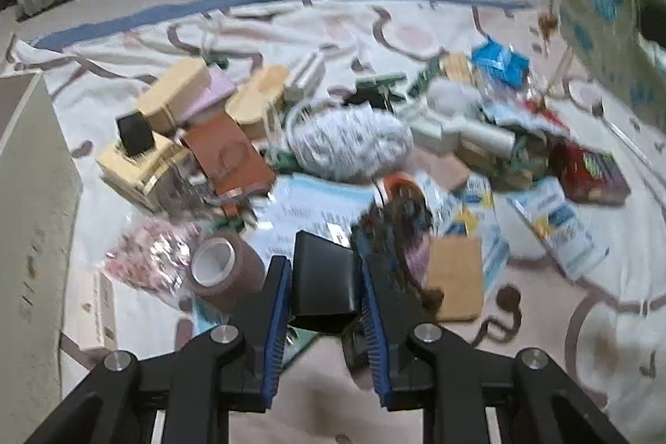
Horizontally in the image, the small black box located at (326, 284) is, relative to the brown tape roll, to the right.
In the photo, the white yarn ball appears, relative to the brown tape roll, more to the right.
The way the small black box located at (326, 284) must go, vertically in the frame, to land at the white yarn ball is up.
